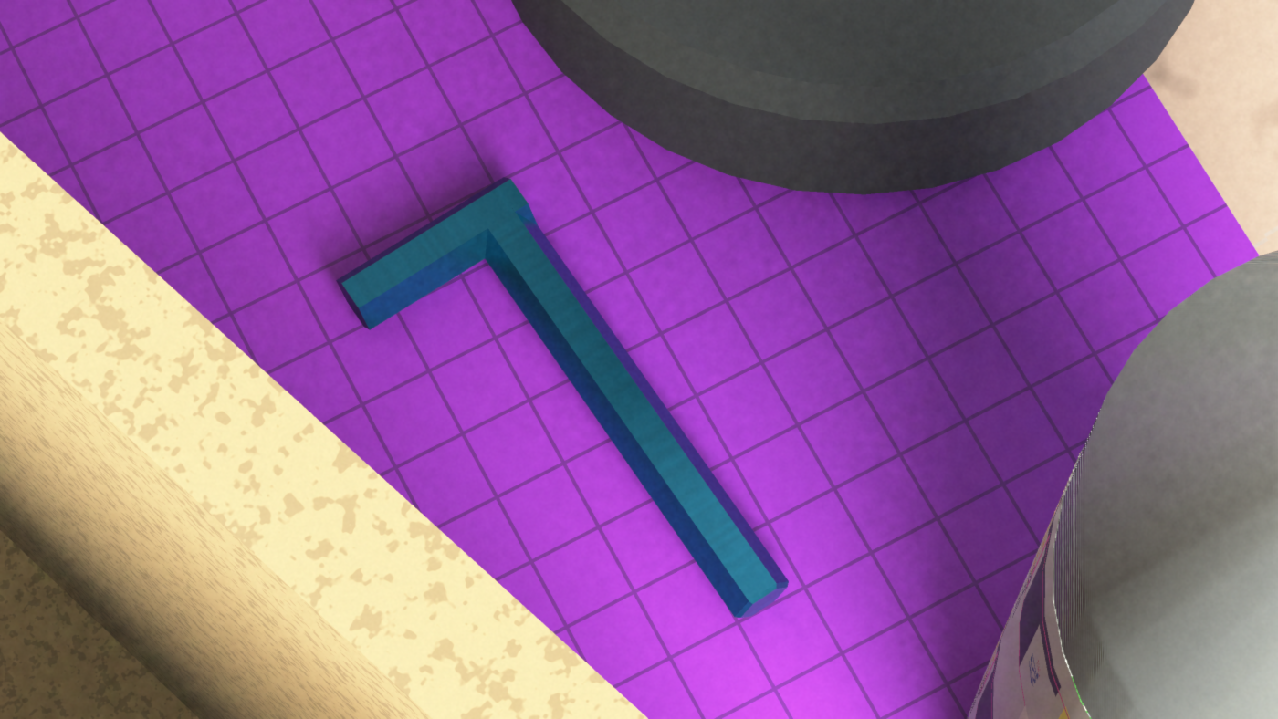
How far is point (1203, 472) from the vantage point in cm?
28.2

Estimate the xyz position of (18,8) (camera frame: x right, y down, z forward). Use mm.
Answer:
(-97, -55, 476)

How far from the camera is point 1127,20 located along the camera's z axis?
1.436ft

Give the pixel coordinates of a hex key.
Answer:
[588,367]

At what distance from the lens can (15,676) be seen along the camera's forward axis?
0.44m

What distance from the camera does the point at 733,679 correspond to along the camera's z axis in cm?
44.0

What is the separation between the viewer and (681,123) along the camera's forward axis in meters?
0.45

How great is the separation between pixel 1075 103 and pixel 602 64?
0.07 metres

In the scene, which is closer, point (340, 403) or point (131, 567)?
point (131, 567)

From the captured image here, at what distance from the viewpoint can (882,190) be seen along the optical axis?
0.46m

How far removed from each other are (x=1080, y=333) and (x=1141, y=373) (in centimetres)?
15.7

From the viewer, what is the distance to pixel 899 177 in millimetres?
455

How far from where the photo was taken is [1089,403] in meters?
0.45

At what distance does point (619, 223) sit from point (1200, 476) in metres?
0.19

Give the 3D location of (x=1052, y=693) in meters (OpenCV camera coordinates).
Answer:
(0.045, 0.036, 0.329)

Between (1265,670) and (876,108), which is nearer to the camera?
(1265,670)

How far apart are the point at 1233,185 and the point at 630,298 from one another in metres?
0.09

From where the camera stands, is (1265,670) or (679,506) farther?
(679,506)
